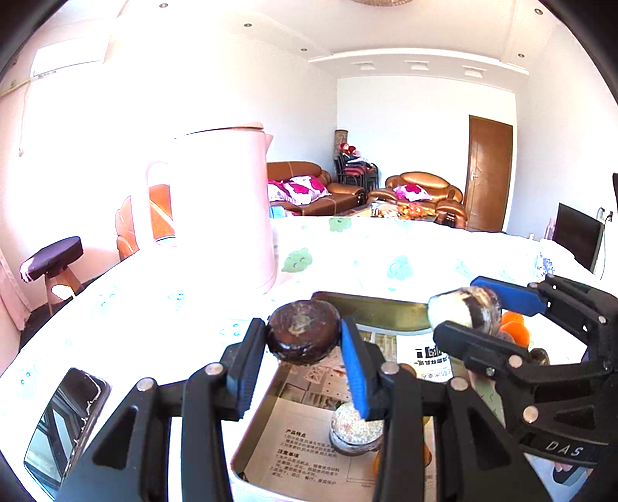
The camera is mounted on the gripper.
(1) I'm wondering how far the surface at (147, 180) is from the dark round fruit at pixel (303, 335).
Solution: 260 millimeters
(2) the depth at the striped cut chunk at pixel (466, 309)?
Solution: 98 millimeters
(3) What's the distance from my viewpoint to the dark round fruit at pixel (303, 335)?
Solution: 106 millimeters
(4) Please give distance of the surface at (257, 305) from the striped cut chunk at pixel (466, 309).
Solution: 245 millimeters
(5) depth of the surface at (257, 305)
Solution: 295 millimeters
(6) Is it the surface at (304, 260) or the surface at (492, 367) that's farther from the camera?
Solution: the surface at (304, 260)
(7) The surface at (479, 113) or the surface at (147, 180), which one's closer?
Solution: the surface at (147, 180)
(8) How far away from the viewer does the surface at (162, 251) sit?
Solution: 270 millimeters
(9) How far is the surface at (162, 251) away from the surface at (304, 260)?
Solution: 226 millimeters
